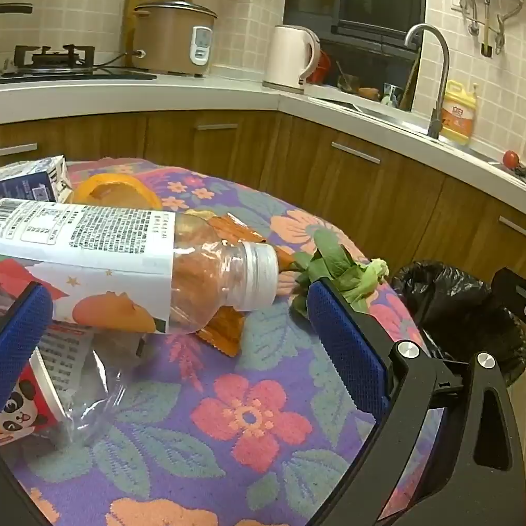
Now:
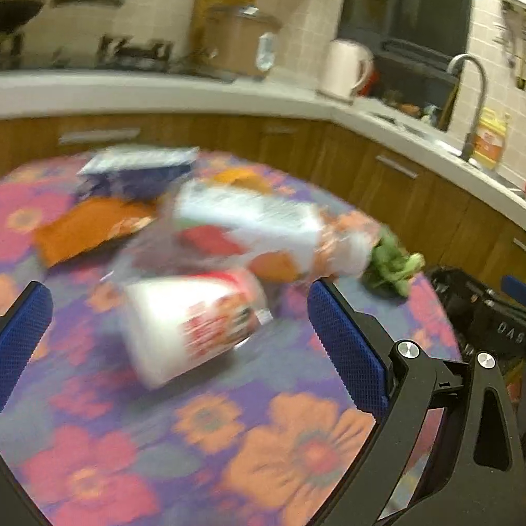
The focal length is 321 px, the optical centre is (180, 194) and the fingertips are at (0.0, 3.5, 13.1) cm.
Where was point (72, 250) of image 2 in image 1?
out of view
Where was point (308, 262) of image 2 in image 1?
[164, 303]
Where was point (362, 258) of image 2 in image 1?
[268, 284]
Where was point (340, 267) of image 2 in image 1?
[238, 300]
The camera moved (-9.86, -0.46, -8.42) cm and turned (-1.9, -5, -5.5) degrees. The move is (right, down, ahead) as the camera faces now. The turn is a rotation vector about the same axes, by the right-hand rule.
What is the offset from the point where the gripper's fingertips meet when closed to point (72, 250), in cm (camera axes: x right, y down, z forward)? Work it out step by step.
In image 1: out of view, so can't triangulate
Estimated depth ≈ 28.4 cm
Right of the camera ≈ -10.1 cm
Down from the camera ≈ 5.2 cm
From the fingertips = (right, down, depth) - fingertips = (-10.1, 5.2, 28.4) - (0.0, 3.5, 13.1) = (-10.1, 1.7, 15.3) cm
If I closed now, would that point be between the fingertips? no
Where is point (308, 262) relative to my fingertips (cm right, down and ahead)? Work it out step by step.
In image 1: (164, 303)
Lens distortion: too large to triangulate
Estimated depth ≈ 23.8 cm
Right of the camera ≈ 10.2 cm
Down from the camera ≈ 5.4 cm
From the fingertips = (right, down, depth) - fingertips = (10.2, 5.4, 23.8) - (0.0, 3.5, 13.1) = (10.2, 1.9, 10.7) cm
If I closed now, would that point be between the fingertips? no
